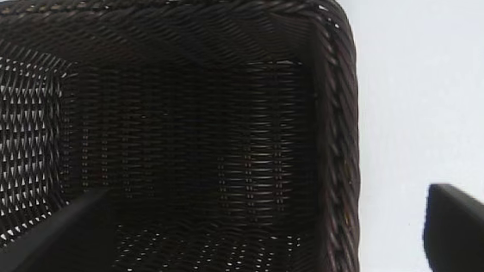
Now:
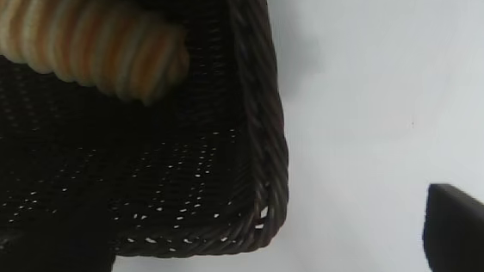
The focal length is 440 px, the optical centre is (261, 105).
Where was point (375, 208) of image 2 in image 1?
out of view
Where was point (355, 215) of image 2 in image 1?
out of view
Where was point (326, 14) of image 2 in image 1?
[384, 143]
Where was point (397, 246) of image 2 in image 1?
out of view
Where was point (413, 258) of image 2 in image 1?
out of view
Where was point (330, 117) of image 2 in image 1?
[376, 239]
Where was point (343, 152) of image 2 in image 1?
out of view
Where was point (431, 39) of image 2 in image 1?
[479, 182]
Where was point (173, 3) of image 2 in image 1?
[250, 114]
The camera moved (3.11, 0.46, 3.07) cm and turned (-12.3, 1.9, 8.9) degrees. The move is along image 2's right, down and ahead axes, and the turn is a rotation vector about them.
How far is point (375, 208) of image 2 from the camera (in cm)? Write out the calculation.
In image 1: out of view, so can't triangulate
Depth by eye ~ 28.6 cm
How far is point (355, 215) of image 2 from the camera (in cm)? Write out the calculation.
In image 1: out of view, so can't triangulate
Depth by eye ~ 28.9 cm
